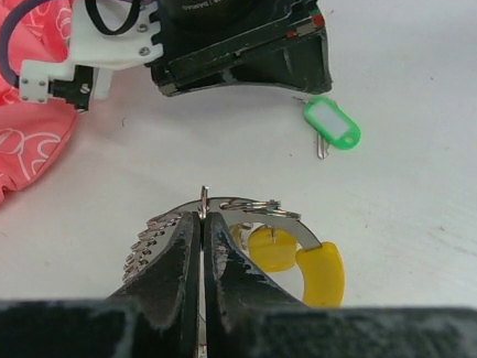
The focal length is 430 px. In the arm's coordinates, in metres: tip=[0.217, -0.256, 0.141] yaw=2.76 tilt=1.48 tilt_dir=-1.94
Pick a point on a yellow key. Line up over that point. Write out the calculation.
Yellow key: at (272, 248)
Going straight down, the gripper lands at: (241, 319)
Error right in the picture ≈ 0.023 m
Error up in the picture ≈ 0.002 m
Picture right, in the arm's axes = (cos(yaw), sin(yaw)) = (cos(2.76), sin(2.76)) = (-0.928, 0.372)
Picture up, in the arm's axes = (-sin(yaw), cos(yaw)) = (-0.372, -0.928)
Move = error right × picture right + error up × picture up = 0.023 × (-0.928, 0.372) + 0.002 × (-0.372, -0.928) = (-0.022, 0.007) m
Target = tip + move = (0.217, -0.256) + (-0.022, 0.007) = (0.195, -0.249) m
Length of the move = √((-0.022)² + 0.007²) = 0.023 m
Already lined up (within 0.02 m)? 0.023 ≥ 0.02, so no
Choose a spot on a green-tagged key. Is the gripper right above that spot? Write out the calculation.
Green-tagged key: at (326, 117)
Going straight down, the gripper lands at: (241, 319)
Error right in the picture ≈ 0.071 m
Error up in the picture ≈ 0.140 m
Picture right, in the arm's axes = (cos(yaw), sin(yaw)) = (cos(2.76), sin(2.76)) = (-0.928, 0.372)
Picture up, in the arm's axes = (-sin(yaw), cos(yaw)) = (-0.372, -0.928)
Move = error right × picture right + error up × picture up = 0.071 × (-0.928, 0.372) + 0.140 × (-0.372, -0.928) = (-0.118, -0.104) m
Target = tip + move = (0.217, -0.256) + (-0.118, -0.104) = (0.099, -0.360) m
Length of the move = √((-0.118)² + (-0.104)²) = 0.157 m
Lined up (within 0.02 m)? 0.157 ≥ 0.02, so no
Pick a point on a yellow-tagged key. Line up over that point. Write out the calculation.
Yellow-tagged key: at (321, 262)
Going straight down, the gripper lands at: (241, 319)
Error right in the picture ≈ 0.041 m
Error up in the picture ≈ -0.005 m, after correcting for the viewing angle (in raw pixels, the point is above the landing spot)
Picture right, in the arm's axes = (cos(yaw), sin(yaw)) = (cos(2.76), sin(2.76)) = (-0.928, 0.372)
Picture up, in the arm's axes = (-sin(yaw), cos(yaw)) = (-0.372, -0.928)
Move = error right × picture right + error up × picture up = 0.041 × (-0.928, 0.372) + (-0.005) × (-0.372, -0.928) = (-0.036, 0.020) m
Target = tip + move = (0.217, -0.256) + (-0.036, 0.020) = (0.181, -0.236) m
Length of the move = √((-0.036)² + 0.020²) = 0.041 m
Already lined up (within 0.02 m)? 0.041 ≥ 0.02, so no
